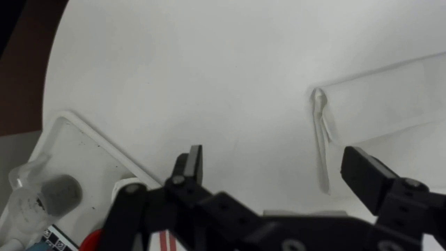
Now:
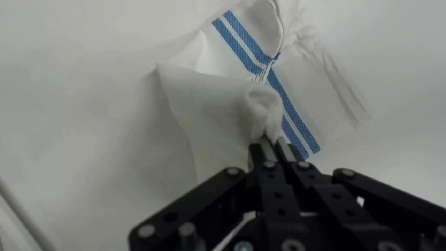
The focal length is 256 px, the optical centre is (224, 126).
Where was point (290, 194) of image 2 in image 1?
on the gripper
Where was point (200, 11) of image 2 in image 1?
[307, 78]
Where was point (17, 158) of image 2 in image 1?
hidden
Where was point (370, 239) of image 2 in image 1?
on the gripper
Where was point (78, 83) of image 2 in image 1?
[240, 155]
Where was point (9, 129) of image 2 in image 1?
hidden
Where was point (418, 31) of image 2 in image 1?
out of view
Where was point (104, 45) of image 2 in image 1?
[248, 125]
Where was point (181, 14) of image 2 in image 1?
[294, 85]
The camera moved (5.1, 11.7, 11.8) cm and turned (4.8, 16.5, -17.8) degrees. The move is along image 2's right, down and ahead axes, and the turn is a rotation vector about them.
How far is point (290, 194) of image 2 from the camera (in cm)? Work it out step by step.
Same point in image 1: it moves with the camera, so can't triangulate
Estimated depth ≈ 9.9 cm
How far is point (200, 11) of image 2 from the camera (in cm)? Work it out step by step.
Same point in image 1: (307, 78)
Lens distortion: small
Without the rotation = (307, 78) rotated by (-4.8, -16.5, 17.8) degrees = (238, 117)
Parallax in y = 117 - 11 = 106 px
Pixels from centre = 117 - 126 = -9 px
Depth = (focal length * move down - pixels from centre * move ahead) / parallax = (256 * 11.7 - (-9) * 11.8) / 106 = (2995.2 - (-106.2)) / 106 = 3101.4 / 106 = 29.3 cm
